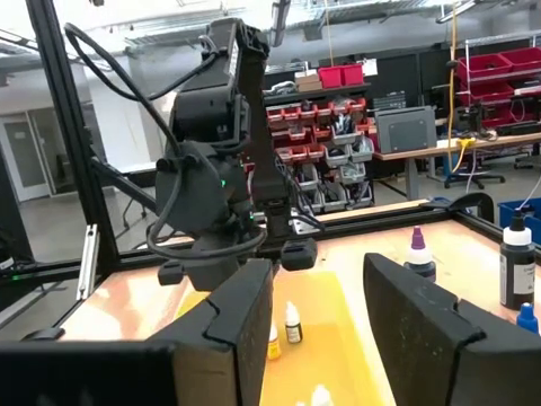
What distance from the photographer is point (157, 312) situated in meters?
0.552

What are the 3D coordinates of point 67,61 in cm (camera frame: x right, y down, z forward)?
(-36.6, -25.5, 66.6)

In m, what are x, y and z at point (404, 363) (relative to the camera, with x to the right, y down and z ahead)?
(0.029, 0.035, 0.077)

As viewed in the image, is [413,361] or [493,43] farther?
[493,43]

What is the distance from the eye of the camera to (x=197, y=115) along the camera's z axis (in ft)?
1.177

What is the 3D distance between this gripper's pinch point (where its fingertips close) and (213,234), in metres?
0.251

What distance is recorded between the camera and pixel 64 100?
66.9cm

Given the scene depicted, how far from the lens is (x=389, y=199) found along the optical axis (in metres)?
2.808

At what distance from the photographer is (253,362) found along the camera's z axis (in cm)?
7.2

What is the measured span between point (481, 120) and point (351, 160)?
121.0cm

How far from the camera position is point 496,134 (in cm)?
234.6

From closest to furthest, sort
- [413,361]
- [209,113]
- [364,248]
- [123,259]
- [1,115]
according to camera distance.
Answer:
[413,361] < [209,113] < [364,248] < [123,259] < [1,115]

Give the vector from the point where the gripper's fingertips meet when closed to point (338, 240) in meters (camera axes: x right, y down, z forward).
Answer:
(0.123, 0.057, 0.619)

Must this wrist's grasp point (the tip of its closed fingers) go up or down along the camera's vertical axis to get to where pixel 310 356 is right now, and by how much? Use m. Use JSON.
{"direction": "down", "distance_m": 0.148}

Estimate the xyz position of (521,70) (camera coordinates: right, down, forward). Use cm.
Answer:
(272.9, -144.0, 382.7)

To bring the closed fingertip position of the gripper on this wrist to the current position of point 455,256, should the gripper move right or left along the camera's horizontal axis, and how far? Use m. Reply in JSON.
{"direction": "right", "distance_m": 0.285}

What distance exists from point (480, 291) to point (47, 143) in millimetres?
4976

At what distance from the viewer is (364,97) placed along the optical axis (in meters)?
2.247

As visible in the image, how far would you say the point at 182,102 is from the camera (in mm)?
367

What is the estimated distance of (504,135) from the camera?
7.579 feet

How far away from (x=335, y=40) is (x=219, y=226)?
15.494ft

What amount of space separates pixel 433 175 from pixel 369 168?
1.679 metres

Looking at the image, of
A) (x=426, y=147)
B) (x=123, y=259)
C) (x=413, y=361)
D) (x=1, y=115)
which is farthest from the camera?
(x=1, y=115)

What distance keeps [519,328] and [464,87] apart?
440.6cm

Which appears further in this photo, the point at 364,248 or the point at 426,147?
the point at 426,147

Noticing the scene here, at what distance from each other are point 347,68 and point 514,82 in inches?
102.79

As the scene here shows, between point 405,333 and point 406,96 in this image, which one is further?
point 406,96
